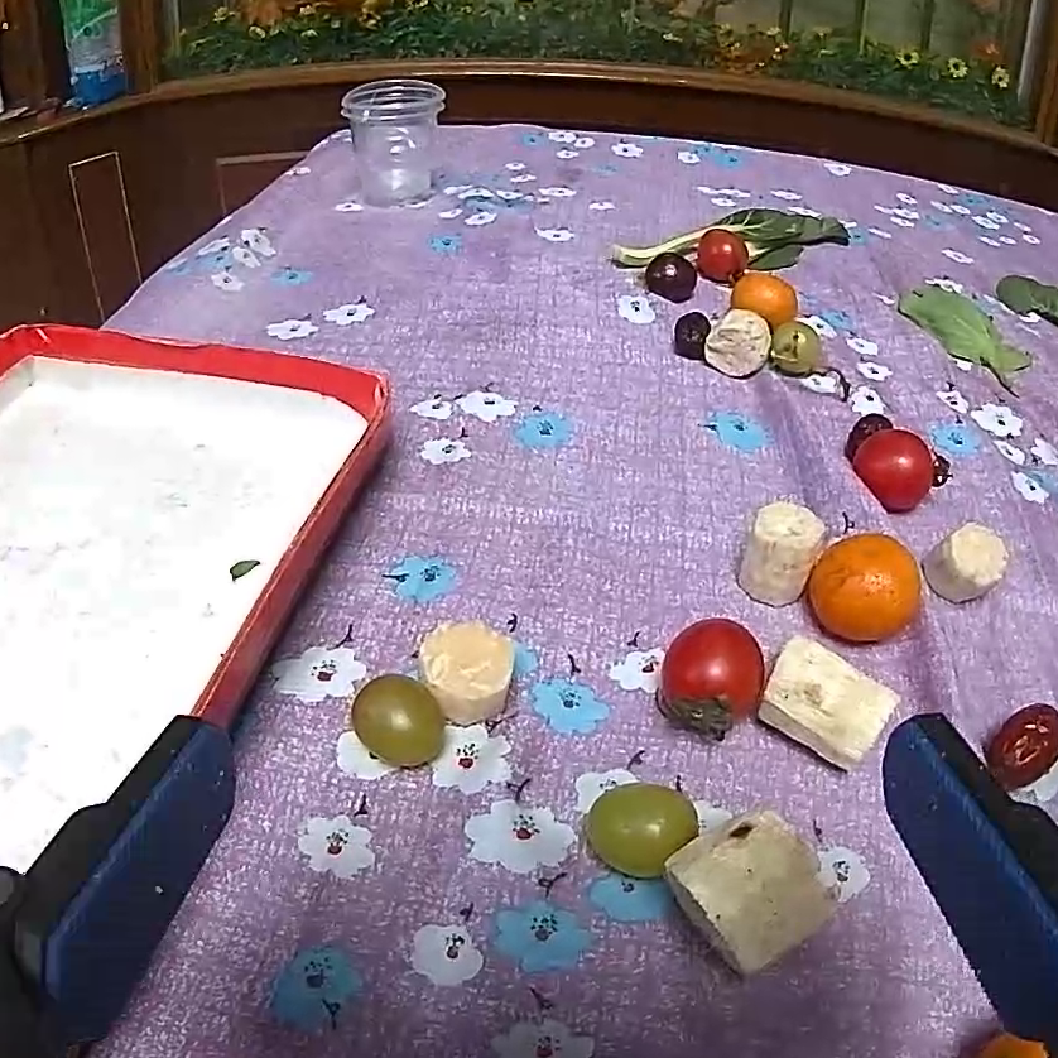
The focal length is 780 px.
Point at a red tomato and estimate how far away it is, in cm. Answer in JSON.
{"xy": [708, 686], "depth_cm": 19.9}
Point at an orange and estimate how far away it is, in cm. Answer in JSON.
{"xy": [862, 588], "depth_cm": 22.6}
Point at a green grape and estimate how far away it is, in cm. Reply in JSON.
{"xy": [639, 823], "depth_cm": 17.1}
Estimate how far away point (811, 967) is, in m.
0.16
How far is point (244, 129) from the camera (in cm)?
123.9
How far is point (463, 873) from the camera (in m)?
0.18
